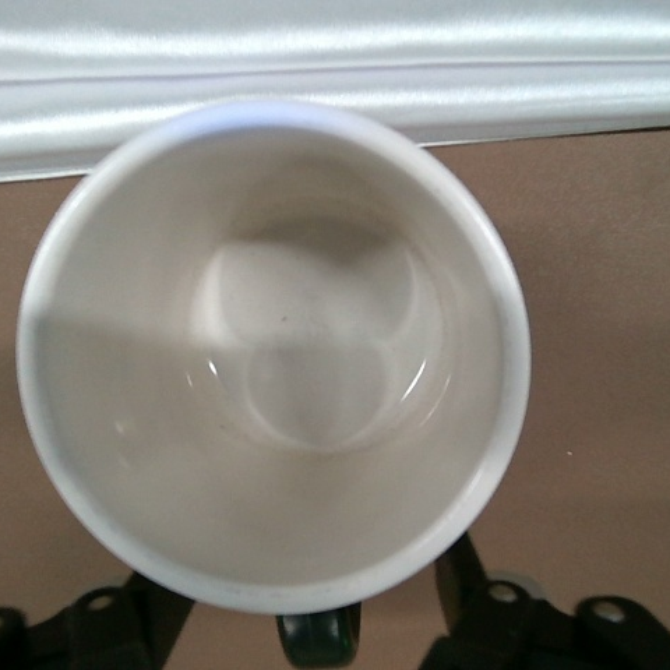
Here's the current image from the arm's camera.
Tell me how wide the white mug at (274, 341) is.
3.4 in
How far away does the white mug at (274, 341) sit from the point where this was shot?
6.8 in
